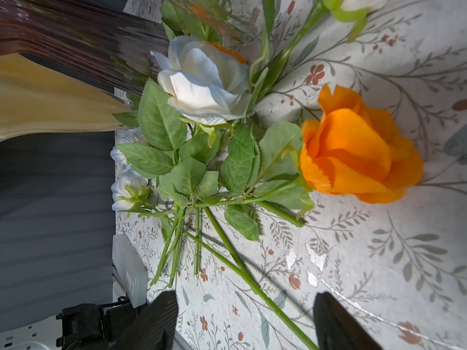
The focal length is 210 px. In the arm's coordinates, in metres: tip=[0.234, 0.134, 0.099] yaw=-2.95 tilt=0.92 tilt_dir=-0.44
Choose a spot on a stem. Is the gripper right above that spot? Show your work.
Stem: pixel (268, 300)
Where the gripper would land: (337, 257)
Gap right in the image: about -0.063 m
Gap up in the image: about -0.052 m
Image right, in the arm's axes = (cos(yaw), sin(yaw)) = (cos(-2.95), sin(-2.95)) = (-0.982, -0.190)
Image up, in the arm's axes = (-sin(yaw), cos(yaw)) = (0.190, -0.982)
Move = gap right * image right + gap up * image up = -0.063 * (-0.982, -0.190) + (-0.052) * (0.190, -0.982) = (0.052, 0.063) m
New position = tip + move = (0.234, 0.134) + (0.052, 0.063) = (0.286, 0.197) m
Distance to move = sqrt(0.052^2 + 0.063^2) = 0.082 m
Lined up (within 0.02 m)? 0.082 >= 0.02, so no
